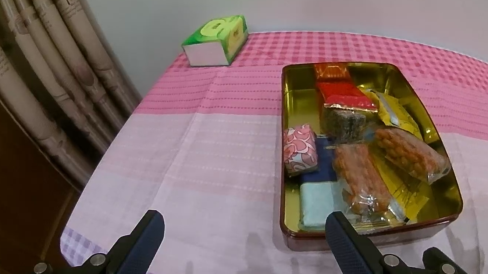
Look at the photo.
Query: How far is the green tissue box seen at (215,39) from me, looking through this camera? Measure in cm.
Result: ~38.1 centimeters.
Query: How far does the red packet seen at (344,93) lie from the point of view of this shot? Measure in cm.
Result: ~24.3 centimeters.
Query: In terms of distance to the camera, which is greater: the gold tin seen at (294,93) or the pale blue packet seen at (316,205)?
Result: The gold tin.
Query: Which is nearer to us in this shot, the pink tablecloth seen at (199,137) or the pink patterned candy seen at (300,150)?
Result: The pink patterned candy.
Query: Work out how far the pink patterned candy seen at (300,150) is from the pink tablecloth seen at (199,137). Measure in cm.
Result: ~15.3 centimeters.
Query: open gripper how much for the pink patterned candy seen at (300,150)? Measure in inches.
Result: ~1.3 inches.
